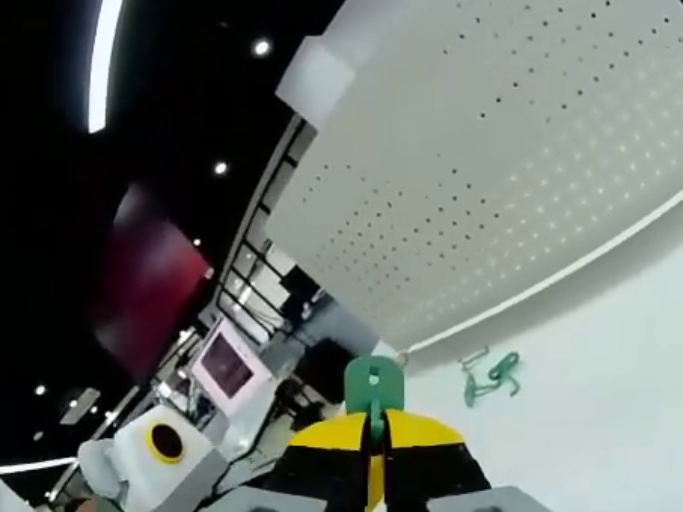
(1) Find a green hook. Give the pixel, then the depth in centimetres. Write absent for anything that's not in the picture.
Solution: [374, 384], 12.4 cm
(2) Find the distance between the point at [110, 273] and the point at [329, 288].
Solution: About 70.1 cm
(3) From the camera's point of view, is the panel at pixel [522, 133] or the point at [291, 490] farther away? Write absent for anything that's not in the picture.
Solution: The panel at pixel [522, 133]
